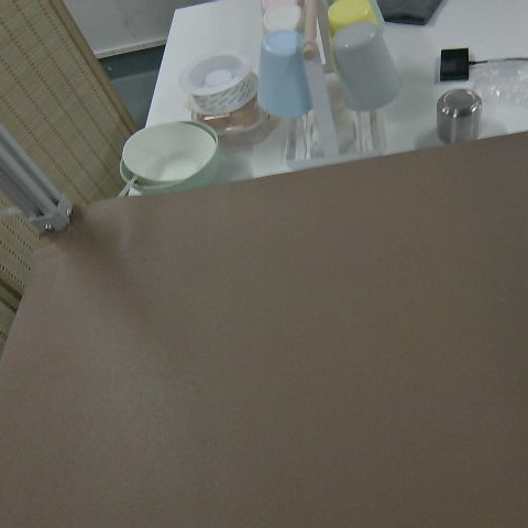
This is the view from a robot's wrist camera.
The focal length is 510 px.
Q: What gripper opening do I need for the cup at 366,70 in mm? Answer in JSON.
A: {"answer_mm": 62}
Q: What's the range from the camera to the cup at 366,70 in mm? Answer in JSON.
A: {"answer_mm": 572}
